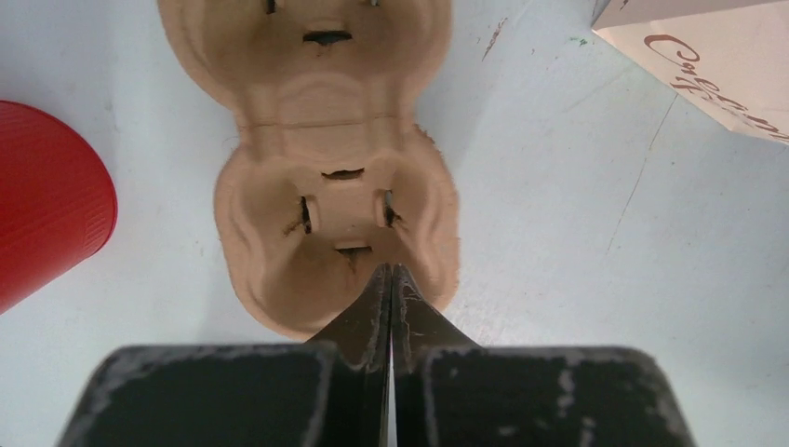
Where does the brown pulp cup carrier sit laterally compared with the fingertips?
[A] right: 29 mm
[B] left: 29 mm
B

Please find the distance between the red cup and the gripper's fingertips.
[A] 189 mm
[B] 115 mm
A

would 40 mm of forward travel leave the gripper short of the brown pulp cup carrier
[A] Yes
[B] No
A

